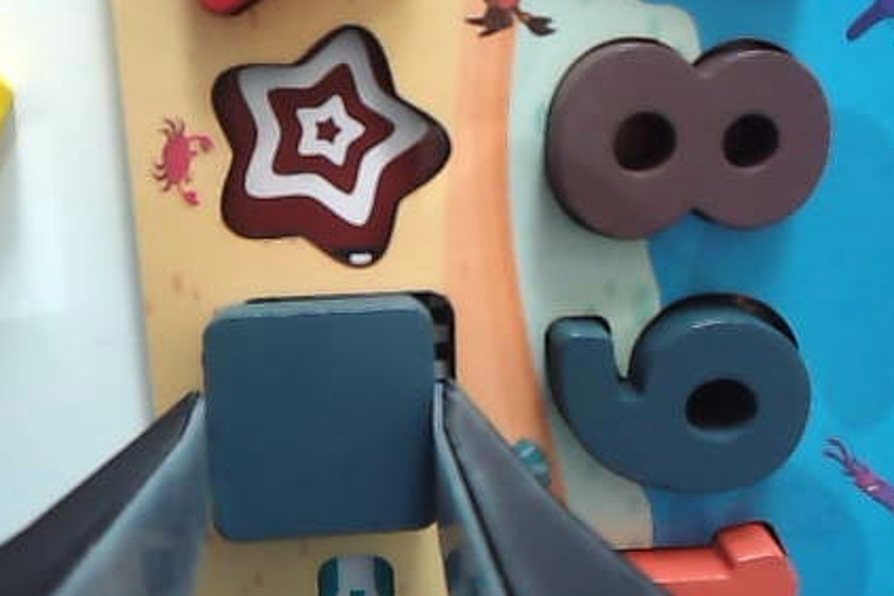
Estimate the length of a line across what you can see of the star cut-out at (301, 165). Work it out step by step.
Real size ≈ 3.3 cm
Edge pixels: (222, 195), (430, 118)
Size in the image = √((430 - 222)² + (195 - 118)²) = 222 px
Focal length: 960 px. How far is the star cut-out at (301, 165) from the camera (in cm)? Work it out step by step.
Depth = focal length × real size / size in the image = 960 × 3.3 / 222 = 14.3 cm
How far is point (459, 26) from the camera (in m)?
0.137
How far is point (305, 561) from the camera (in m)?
0.156
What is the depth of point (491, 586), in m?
0.094
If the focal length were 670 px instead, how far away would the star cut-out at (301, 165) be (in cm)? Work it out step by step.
Depth = focal length × real size / size in the image = 670 × 3.3 / 222 = 10.0 cm
